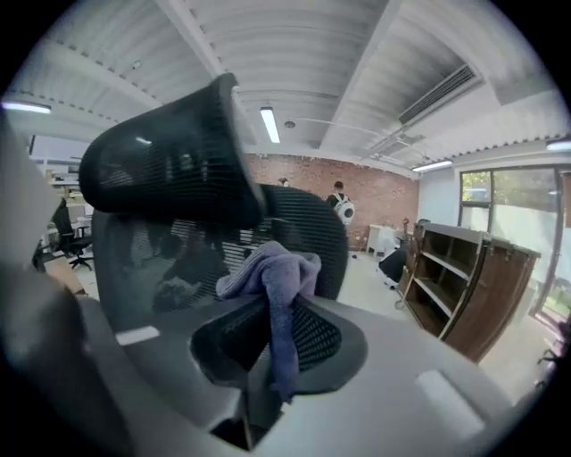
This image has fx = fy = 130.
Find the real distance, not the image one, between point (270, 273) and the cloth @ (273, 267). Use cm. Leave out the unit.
0.5
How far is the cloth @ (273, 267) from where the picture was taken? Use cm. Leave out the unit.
9.1
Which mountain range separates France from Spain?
The Pyrenees separate France from Spain.
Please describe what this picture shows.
The picture shows a wide-angle view of a room with a black mesh office chair in the foreground, a bluish-purple cloth, wooden shelving on the right, and a brick wall in the background.
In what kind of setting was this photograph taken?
An indoor office or workshop space
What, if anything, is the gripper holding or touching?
The gripper appears to be holding or touching a bluish-purple cloth.
